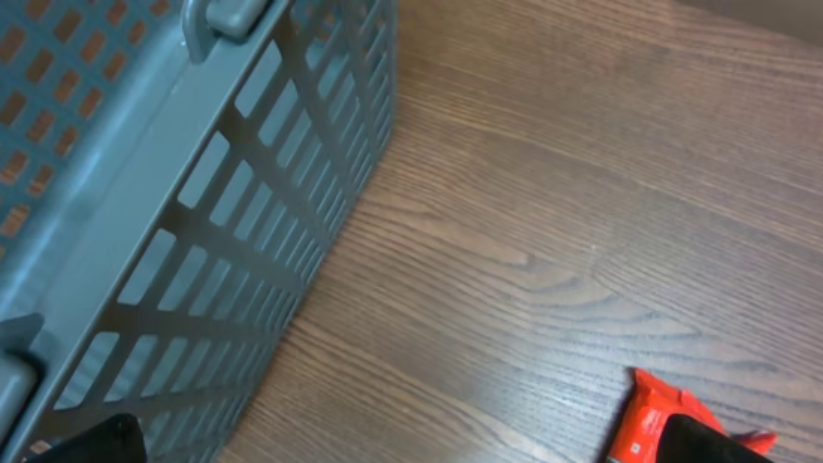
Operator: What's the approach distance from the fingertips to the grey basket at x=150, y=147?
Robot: About 6.8cm
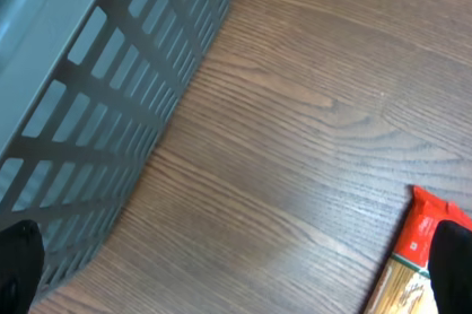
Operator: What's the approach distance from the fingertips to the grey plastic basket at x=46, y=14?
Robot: About 6.1cm
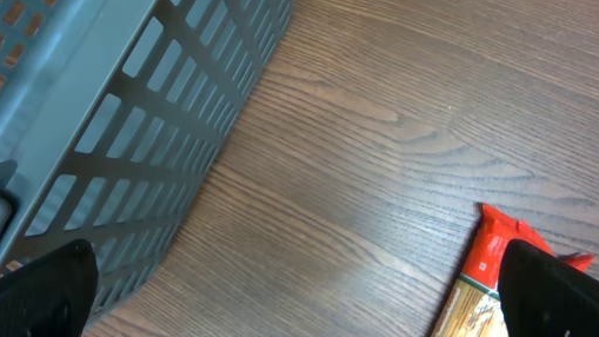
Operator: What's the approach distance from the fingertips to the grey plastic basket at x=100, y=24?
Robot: About 6.2cm
